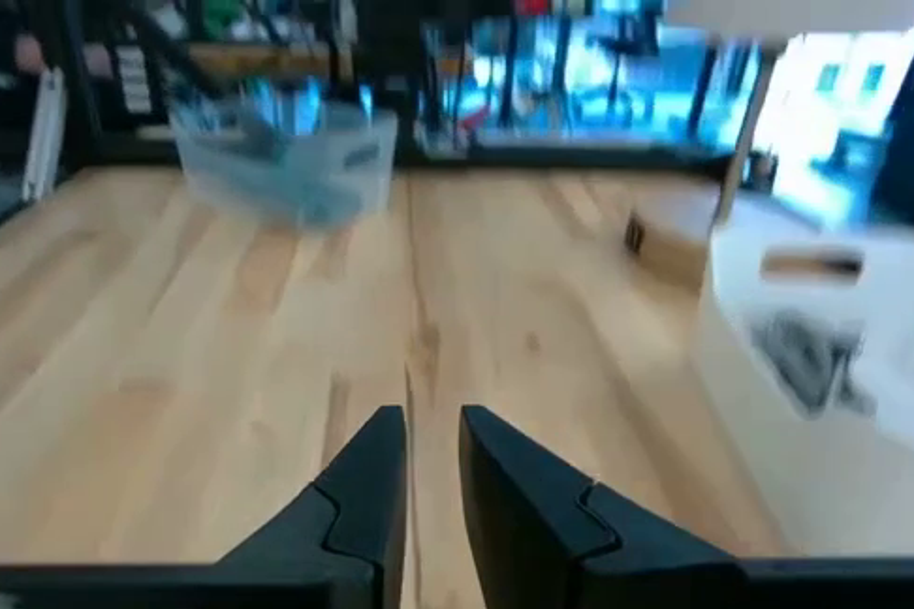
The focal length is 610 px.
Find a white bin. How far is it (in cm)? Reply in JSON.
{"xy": [316, 185], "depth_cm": 53.2}
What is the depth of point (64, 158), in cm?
67.8
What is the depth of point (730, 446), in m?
0.312
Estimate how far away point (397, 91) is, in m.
0.677
